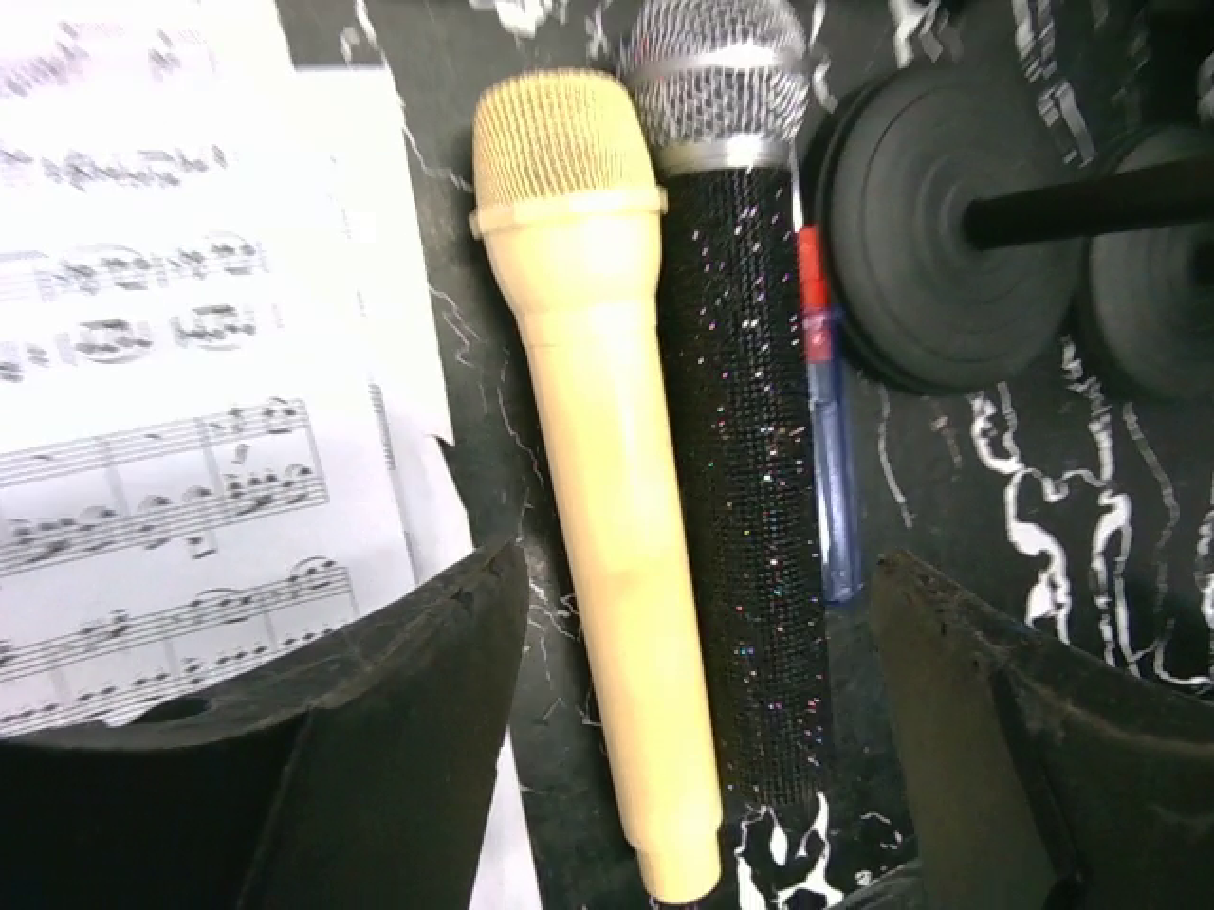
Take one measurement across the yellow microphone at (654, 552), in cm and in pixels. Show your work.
Physical size ≈ 21.5 cm
Endpoints: (533, 72), (722, 822)
Size in the image = √((722 − 533)² + (822 − 72)²) = 773 px
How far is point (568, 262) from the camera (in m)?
0.198
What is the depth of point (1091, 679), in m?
0.085
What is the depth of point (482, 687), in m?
0.125
